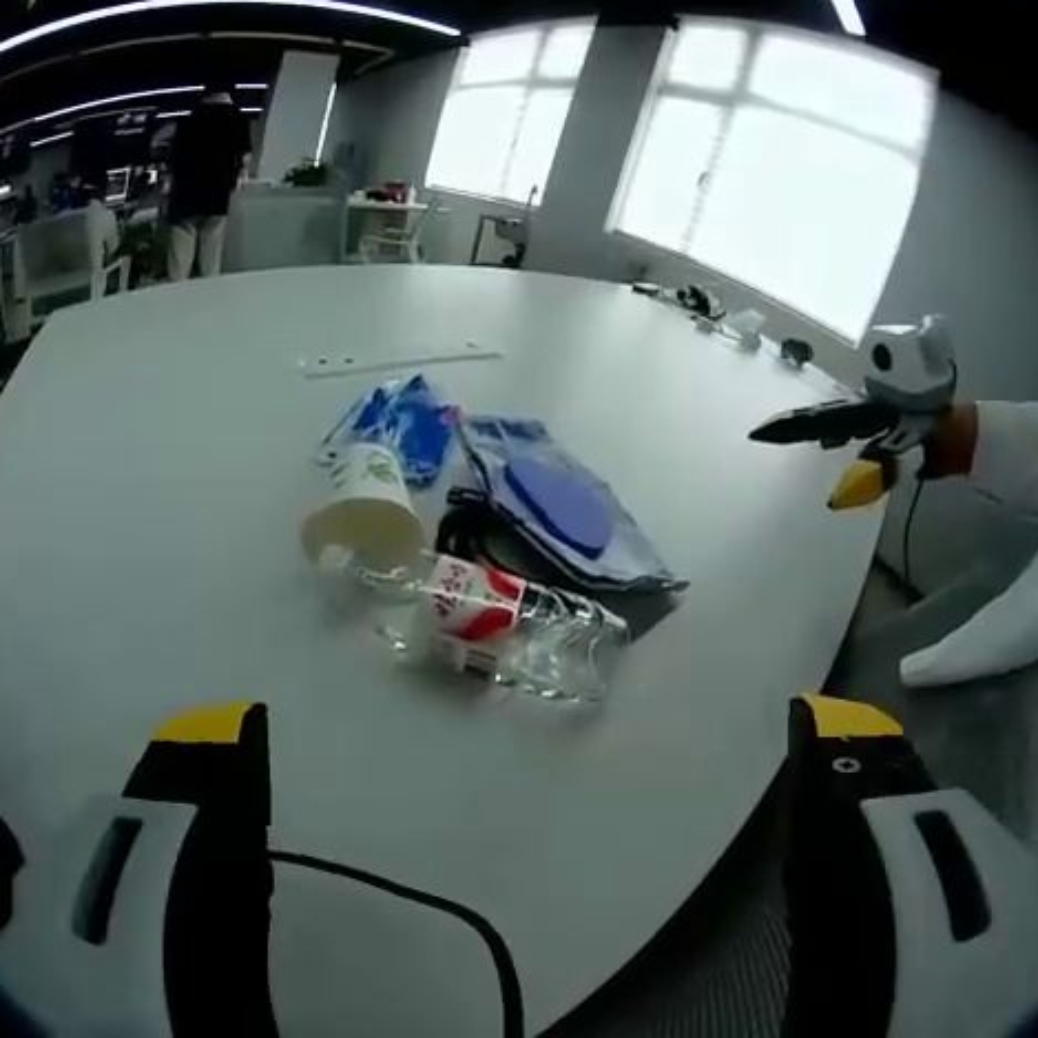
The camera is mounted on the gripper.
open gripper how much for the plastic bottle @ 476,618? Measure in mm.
approx. 57 millimetres
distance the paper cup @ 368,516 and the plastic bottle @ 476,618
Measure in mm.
approx. 88 millimetres
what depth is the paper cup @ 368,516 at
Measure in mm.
approx. 257 millimetres
